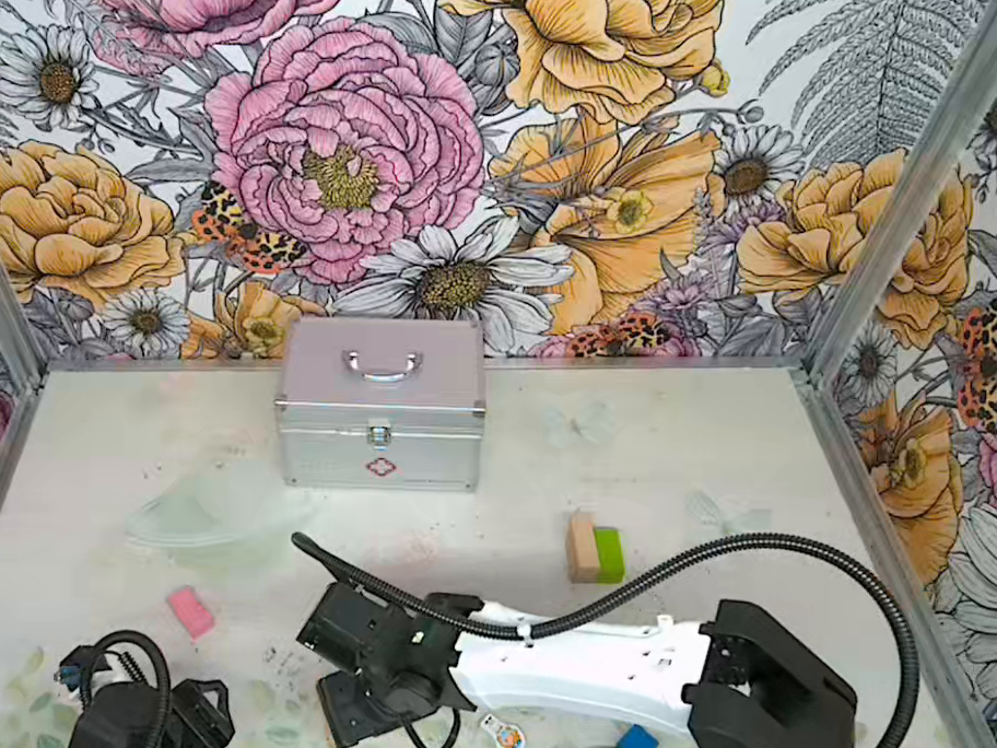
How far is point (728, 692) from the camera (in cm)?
47.6
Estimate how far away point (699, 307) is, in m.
1.212
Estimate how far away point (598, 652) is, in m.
0.540
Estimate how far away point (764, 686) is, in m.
0.545
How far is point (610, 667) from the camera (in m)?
0.529
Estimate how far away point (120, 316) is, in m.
1.217
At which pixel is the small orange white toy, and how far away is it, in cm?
(508, 738), 86.7 cm
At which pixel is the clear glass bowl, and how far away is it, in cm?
(226, 527), 106.7 cm
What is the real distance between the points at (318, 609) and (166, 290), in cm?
66.8
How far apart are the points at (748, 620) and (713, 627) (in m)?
0.021
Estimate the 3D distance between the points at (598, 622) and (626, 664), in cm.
3.6
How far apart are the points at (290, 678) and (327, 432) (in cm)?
29.1
